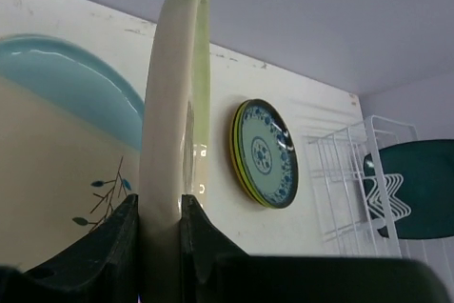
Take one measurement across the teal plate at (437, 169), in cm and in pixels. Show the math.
True size ≈ 18.6 cm
Edges: (424, 141), (440, 237)
Size in pixels = √((440 − 424)² + (237 − 141)²) = 97 px
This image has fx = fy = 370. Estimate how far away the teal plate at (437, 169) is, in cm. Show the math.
Distance = focal length × true size / size in pixels = 370 × 18.6 / 97 = 70.9 cm
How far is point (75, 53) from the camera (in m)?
0.324
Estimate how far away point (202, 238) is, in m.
0.095
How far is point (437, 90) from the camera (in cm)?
84.2
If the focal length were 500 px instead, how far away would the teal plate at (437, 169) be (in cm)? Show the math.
Distance = focal length × true size / size in pixels = 500 × 18.6 / 97 = 95.9 cm
